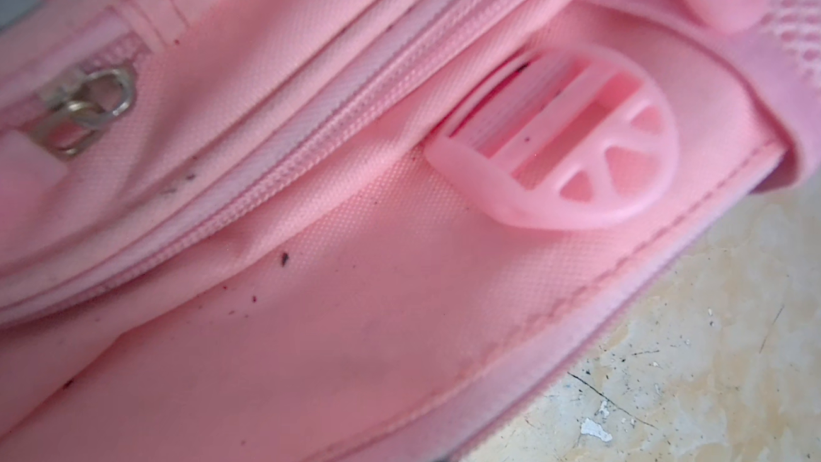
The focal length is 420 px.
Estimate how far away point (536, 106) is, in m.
0.078
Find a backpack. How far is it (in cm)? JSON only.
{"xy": [244, 161], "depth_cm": 8.1}
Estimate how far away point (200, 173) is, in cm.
7.9
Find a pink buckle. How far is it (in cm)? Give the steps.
Position in the image: (584, 106)
Edges: (494, 73), (635, 214)
Size in the image = √((635 − 494)² + (214 − 73)²) = 199 px
Actual size ≈ 3.5 cm
Distance from the camera = focal length × actual size ÷ size in the image = 420 × 3.5 ÷ 199 = 7.4 cm
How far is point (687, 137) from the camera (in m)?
0.071
